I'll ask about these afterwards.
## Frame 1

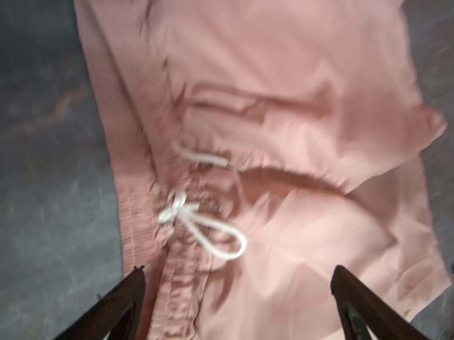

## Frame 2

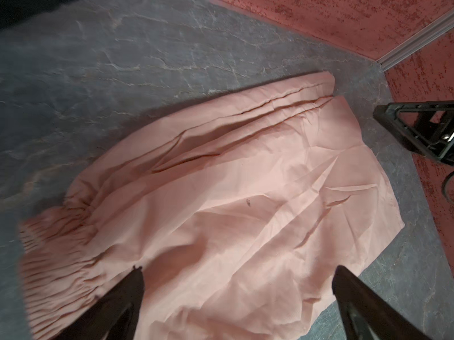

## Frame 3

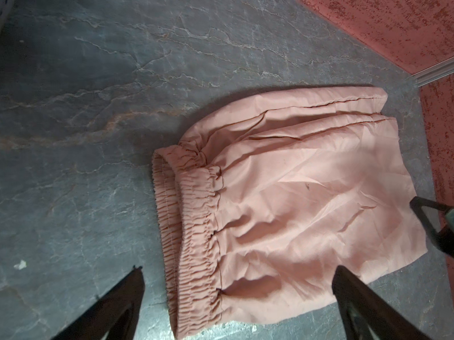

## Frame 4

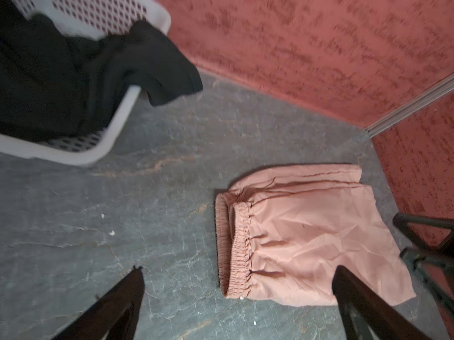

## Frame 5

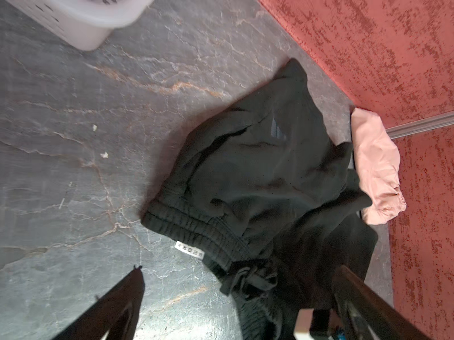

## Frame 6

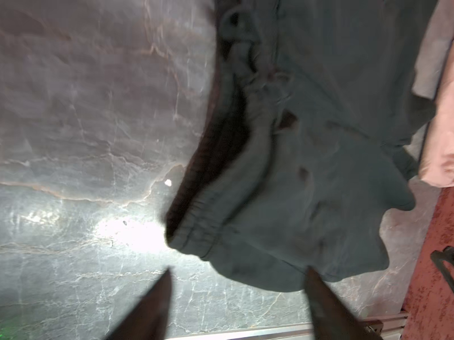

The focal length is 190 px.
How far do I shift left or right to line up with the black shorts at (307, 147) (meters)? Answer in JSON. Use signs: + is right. {"right_m": 0.090}
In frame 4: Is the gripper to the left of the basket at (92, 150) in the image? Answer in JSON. {"result": false}
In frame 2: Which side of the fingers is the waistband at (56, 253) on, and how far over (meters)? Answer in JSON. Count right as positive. {"right_m": -0.125}
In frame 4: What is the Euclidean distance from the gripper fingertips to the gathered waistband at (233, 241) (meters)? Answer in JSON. {"result_m": 0.228}
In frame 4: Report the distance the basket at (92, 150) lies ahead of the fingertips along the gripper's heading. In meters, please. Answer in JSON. {"result_m": 0.150}
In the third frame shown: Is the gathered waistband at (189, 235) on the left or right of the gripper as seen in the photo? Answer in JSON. {"result": "left"}
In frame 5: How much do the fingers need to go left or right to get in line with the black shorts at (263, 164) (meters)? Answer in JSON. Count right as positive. {"right_m": 0.043}
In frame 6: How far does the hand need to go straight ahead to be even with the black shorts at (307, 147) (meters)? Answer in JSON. {"result_m": 0.165}
